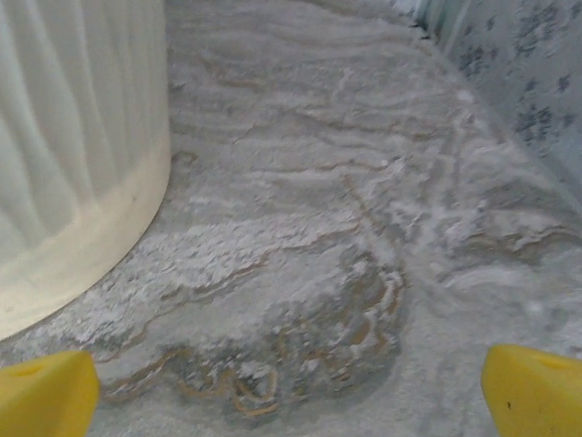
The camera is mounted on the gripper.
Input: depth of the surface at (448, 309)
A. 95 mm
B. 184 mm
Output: B.
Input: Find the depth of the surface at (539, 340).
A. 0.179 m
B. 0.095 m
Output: A.
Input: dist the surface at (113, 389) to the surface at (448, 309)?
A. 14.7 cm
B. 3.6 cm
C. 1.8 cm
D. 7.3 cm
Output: A.
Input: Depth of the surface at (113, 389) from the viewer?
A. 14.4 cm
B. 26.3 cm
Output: A.
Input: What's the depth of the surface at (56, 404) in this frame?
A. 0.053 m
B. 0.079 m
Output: B.
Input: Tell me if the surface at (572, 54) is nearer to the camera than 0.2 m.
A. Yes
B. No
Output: B.
